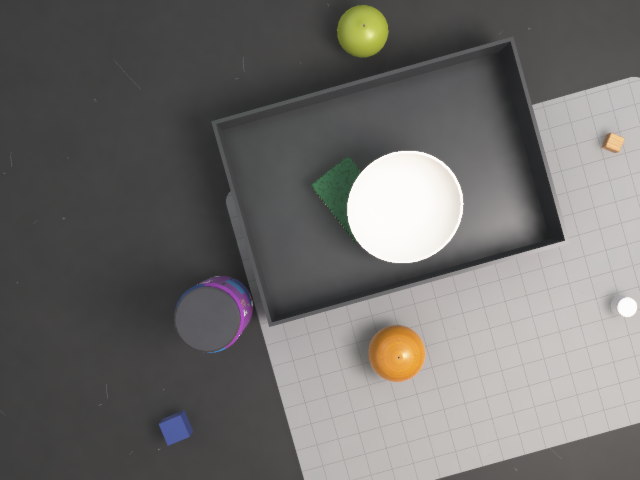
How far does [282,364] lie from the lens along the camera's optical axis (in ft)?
3.753

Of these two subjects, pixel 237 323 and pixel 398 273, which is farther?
pixel 398 273

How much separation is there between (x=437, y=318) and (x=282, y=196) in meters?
0.257

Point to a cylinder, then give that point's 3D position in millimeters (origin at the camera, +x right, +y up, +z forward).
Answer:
(624, 306), at (387, -84, 1112)

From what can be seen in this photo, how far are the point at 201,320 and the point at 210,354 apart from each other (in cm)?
16.6

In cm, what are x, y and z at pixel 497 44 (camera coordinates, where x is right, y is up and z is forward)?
(21.5, 23.7, 105.9)

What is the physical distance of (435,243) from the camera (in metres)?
1.094

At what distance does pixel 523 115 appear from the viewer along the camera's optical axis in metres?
1.096

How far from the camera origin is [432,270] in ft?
3.733

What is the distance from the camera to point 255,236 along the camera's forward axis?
1.137 metres

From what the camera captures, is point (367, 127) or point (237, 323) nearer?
point (237, 323)

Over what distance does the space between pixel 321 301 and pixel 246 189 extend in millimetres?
175

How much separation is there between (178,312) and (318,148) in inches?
11.54

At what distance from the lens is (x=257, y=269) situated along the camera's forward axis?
1075mm

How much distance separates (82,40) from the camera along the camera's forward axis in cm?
113.7

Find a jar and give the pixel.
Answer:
(213, 314)

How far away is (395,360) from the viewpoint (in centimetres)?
107.7

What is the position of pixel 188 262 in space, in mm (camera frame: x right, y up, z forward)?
(-172, -29, 1143)
